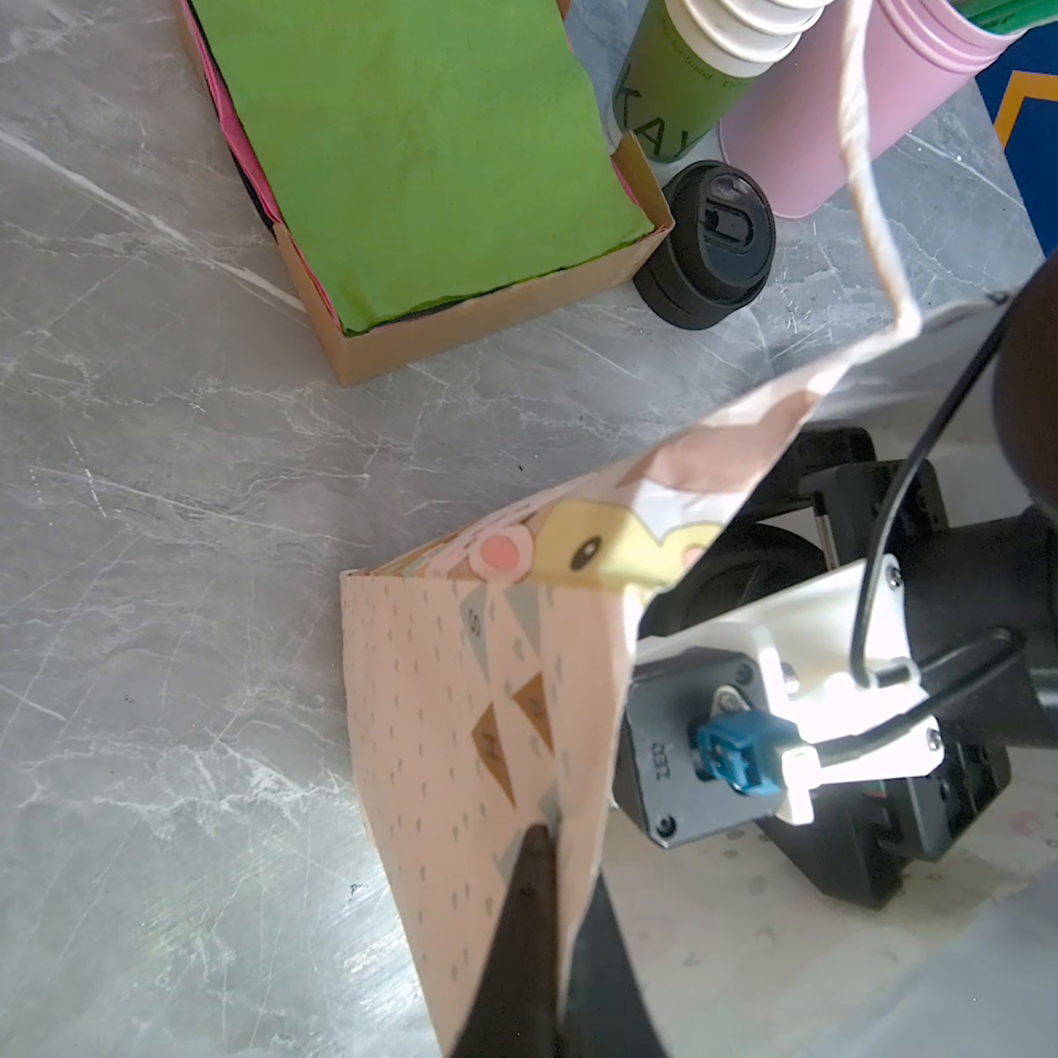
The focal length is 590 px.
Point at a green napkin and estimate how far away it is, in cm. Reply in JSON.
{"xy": [416, 112], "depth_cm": 31.8}
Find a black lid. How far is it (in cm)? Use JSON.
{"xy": [698, 280], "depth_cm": 37.6}
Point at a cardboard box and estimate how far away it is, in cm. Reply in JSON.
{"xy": [398, 343], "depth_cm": 31.0}
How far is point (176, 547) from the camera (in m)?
0.291
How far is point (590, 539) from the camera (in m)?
0.079
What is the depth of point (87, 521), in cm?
28.0
